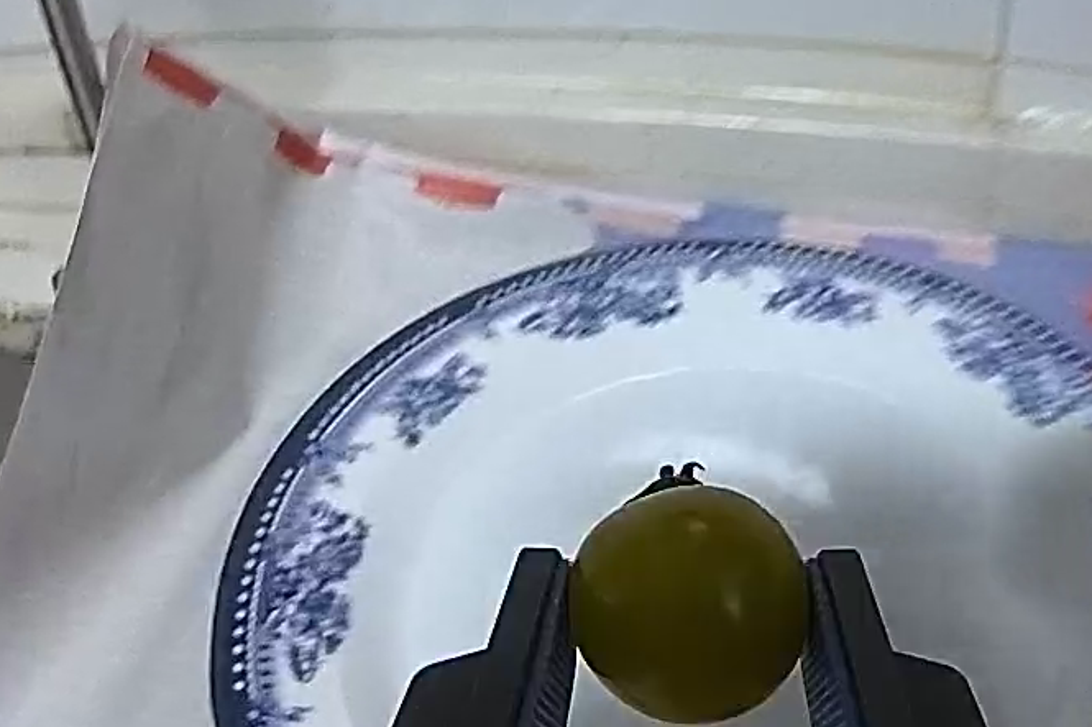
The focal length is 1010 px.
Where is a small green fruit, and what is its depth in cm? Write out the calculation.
Pixel: (683, 588)
Opposite edges: (605, 516), (776, 687)
Apparent size = √((776 - 605)² + (687 - 516)²) = 242 px
Physical size ≈ 2.7 cm
Depth = focal length · physical size / apparent size = 1010 · 2.7 / 242 = 11.3 cm
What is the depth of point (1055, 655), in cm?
19.2
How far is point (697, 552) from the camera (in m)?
0.107
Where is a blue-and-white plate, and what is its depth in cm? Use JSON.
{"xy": [922, 425], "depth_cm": 24.4}
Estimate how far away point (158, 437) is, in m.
0.228
